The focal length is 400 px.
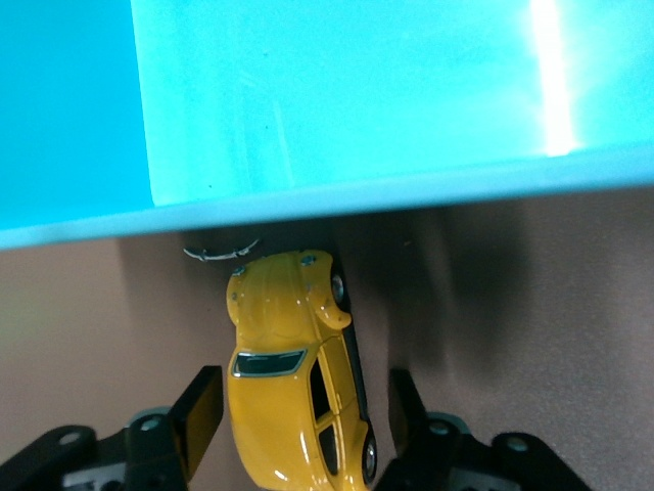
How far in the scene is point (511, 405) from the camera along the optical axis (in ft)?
0.46

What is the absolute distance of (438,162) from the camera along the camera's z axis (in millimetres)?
142

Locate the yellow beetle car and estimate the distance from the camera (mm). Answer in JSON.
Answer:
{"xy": [296, 377], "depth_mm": 136}

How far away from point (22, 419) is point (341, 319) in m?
0.24

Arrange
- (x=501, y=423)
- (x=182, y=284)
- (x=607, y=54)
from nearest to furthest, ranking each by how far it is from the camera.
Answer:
(x=607, y=54), (x=501, y=423), (x=182, y=284)

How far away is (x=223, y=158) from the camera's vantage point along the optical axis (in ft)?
0.57

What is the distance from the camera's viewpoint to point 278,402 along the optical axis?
137 mm

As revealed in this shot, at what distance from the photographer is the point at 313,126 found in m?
0.16

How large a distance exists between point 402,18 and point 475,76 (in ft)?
0.11

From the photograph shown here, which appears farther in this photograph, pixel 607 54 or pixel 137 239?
pixel 137 239

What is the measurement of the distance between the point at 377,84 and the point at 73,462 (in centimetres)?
14.9

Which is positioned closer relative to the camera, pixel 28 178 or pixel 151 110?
pixel 28 178

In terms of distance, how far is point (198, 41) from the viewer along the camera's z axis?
0.17 meters

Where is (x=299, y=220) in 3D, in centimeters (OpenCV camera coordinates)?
(-1.3, -1.2, 16.7)

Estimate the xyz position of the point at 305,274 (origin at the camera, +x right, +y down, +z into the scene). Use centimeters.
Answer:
(-0.9, 0.9, 15.0)

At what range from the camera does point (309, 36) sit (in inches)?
6.09

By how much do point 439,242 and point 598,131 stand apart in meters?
0.06

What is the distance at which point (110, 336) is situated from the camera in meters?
0.21
